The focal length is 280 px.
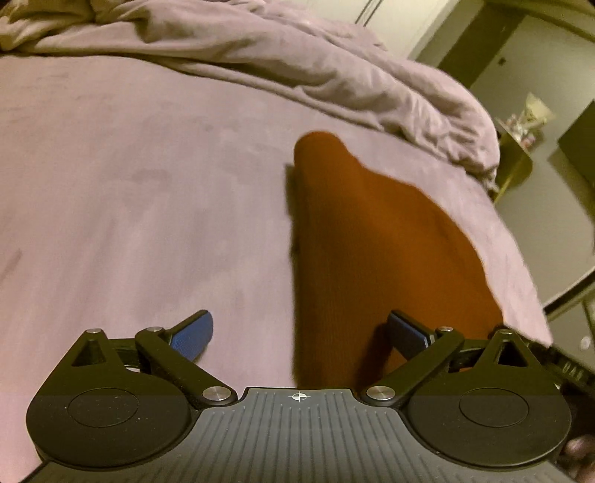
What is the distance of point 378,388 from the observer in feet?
0.21

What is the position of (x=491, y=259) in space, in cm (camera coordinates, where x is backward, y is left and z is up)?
(-40.1, -33.8, -2.4)

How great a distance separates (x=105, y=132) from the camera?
221 mm

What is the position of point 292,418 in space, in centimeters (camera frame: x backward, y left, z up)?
(-5.4, 0.1, -3.9)

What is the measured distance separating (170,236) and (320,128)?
0.30 metres

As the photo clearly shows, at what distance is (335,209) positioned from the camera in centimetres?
21.2

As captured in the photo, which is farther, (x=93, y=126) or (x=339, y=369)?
(x=93, y=126)

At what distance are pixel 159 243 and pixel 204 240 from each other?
3.4 centimetres

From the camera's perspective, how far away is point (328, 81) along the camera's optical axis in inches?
16.83

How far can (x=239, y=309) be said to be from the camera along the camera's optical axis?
18.1 centimetres

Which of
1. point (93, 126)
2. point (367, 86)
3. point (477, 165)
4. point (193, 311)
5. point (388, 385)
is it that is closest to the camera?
point (388, 385)

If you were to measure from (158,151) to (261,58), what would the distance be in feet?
0.92

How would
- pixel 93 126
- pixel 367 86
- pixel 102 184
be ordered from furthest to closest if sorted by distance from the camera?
1. pixel 367 86
2. pixel 93 126
3. pixel 102 184

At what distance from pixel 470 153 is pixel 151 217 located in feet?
2.34

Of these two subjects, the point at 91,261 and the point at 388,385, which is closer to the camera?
the point at 388,385

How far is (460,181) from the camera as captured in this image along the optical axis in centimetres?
54.8

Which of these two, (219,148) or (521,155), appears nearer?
(219,148)

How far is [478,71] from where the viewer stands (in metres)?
2.24

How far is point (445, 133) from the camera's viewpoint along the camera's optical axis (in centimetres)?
57.1

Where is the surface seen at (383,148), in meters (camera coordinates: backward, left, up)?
(-0.461, -0.153, 0.175)

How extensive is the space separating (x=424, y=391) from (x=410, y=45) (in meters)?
2.31

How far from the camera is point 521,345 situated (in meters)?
0.07

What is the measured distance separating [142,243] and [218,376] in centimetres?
10.6
